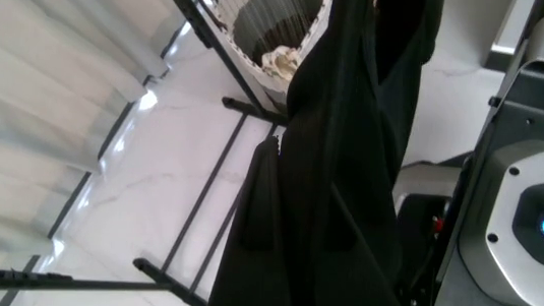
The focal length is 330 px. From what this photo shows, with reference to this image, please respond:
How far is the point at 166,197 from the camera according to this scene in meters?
1.304

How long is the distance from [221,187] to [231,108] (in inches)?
13.25

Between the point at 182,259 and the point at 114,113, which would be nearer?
the point at 182,259

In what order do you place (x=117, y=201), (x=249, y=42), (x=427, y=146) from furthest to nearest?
(x=117, y=201) > (x=249, y=42) > (x=427, y=146)

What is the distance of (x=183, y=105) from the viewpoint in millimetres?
1460

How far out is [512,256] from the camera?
0.847 feet

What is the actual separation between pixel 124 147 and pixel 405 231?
1.225 m

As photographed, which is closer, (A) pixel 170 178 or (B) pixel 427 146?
(B) pixel 427 146

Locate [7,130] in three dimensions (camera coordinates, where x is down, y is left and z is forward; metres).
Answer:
(-0.082, 0.959, 1.137)

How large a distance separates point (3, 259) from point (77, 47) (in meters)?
0.898

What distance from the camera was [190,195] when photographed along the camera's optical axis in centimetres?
127.2

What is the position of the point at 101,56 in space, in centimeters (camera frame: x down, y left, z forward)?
(-39.3, 69.4, 130.5)

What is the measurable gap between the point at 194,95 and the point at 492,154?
131.0 cm

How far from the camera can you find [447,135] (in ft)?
3.509

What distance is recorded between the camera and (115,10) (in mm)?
1287

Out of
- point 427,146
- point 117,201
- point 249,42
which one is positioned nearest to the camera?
point 427,146

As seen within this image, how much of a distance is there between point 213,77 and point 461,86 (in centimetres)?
95.8

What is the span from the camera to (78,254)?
1329mm

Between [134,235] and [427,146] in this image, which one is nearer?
[427,146]

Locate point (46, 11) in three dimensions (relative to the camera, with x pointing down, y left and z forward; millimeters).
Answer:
(-494, 786, 1104)

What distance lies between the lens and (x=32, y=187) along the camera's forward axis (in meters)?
1.293

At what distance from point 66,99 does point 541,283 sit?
1.523 m

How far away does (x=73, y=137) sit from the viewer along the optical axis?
1367 mm
